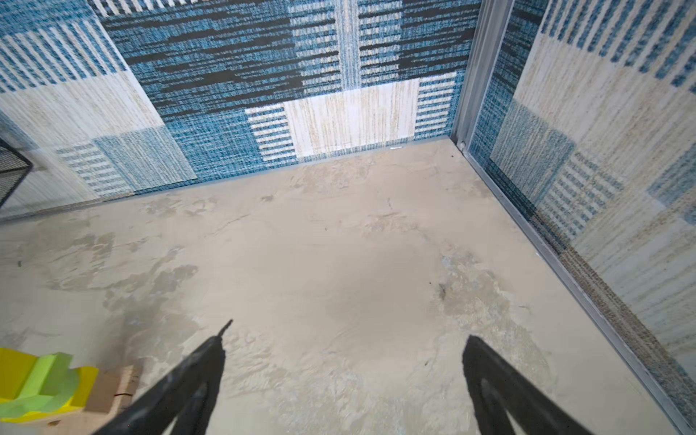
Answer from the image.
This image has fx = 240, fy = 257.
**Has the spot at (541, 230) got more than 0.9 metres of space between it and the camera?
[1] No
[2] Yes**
[1]

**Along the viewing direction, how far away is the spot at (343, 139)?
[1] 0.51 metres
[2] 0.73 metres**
[1]

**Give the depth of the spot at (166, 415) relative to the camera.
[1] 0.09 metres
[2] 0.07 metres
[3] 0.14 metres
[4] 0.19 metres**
[2]

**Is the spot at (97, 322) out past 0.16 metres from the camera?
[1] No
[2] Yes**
[2]

